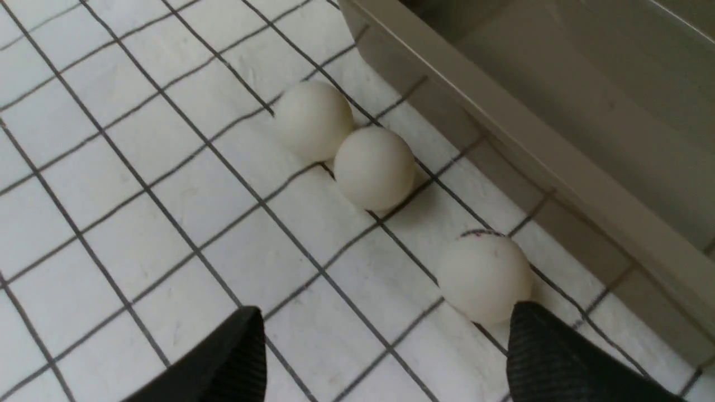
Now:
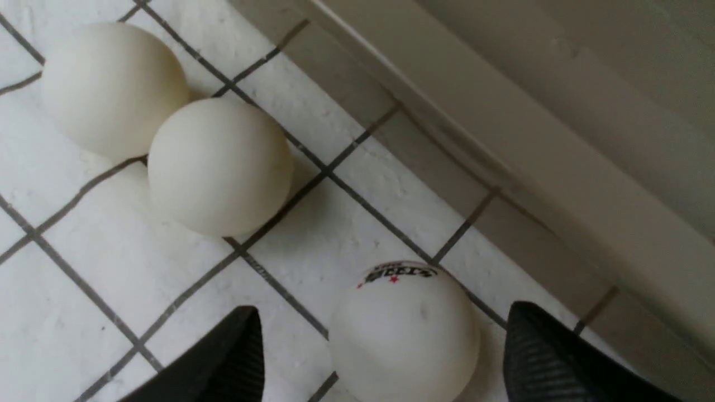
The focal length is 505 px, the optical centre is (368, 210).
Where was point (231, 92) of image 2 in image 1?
[374, 125]
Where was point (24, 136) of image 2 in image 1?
[254, 146]
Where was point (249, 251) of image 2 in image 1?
[385, 223]
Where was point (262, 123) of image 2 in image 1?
[399, 143]
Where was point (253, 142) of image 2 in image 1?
[398, 154]
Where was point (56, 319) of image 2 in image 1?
[274, 252]
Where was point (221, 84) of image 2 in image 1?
[368, 119]
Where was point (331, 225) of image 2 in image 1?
[436, 211]
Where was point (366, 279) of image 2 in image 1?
[460, 236]
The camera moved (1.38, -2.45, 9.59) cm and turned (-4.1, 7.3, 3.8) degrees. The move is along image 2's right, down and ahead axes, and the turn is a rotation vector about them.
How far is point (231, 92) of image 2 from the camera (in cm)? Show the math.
In image 1: (374, 125)
Lens distortion: small
Without the rotation = (374, 125) rotated by (4.1, -7.3, -3.8) degrees = (302, 88)
Disparity in x = 302 − 231 = 71 px
Pixels from centre = 302 − 368 = -66 px
Depth = (focal length × move right − pixels from centre × move ahead) / disparity = (505 × 1.38 − (-66) × 9.59) / 71 = (696.9 − (-632.94)) / 71 = 1329.84 / 71 = 18.7 cm
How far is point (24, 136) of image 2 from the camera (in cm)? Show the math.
In image 1: (254, 146)
Lens distortion: small
Without the rotation = (254, 146) rotated by (4.1, -7.3, -3.8) degrees = (177, 116)
Disparity in x = 177 − 24 = 153 px
Pixels from centre = 177 − 368 = -191 px
Depth = (focal length × move right − pixels from centre × move ahead) / disparity = (505 × 1.38 − (-191) × 9.59) / 153 = (696.9 − (-1831.69)) / 153 = 2528.59 / 153 = 16.5 cm
